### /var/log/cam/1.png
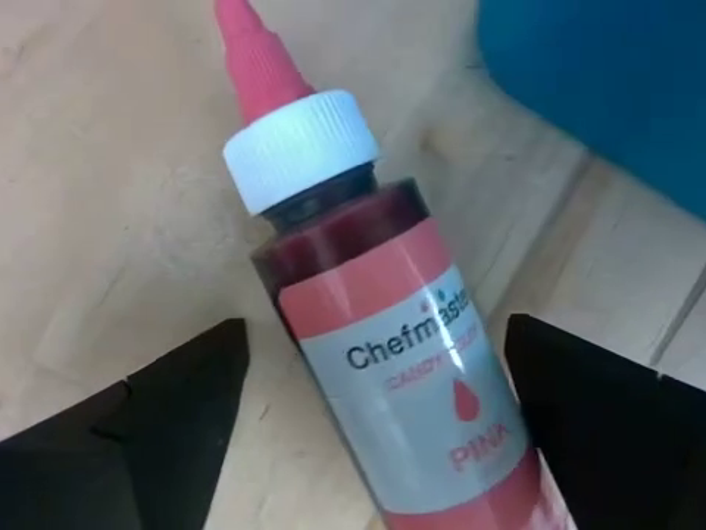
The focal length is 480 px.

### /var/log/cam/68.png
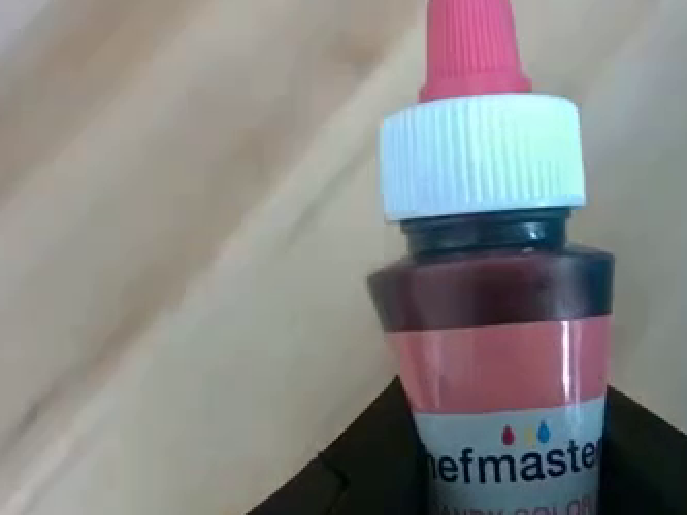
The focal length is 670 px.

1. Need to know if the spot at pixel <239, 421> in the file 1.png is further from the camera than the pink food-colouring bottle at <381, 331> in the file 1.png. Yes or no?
Yes
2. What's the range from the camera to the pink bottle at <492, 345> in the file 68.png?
About 0.074 metres
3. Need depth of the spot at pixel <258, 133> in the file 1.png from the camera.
About 0.078 metres
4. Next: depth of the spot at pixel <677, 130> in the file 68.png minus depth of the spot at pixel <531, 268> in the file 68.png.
About 0.086 metres
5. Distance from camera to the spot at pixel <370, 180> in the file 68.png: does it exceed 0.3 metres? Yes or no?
No
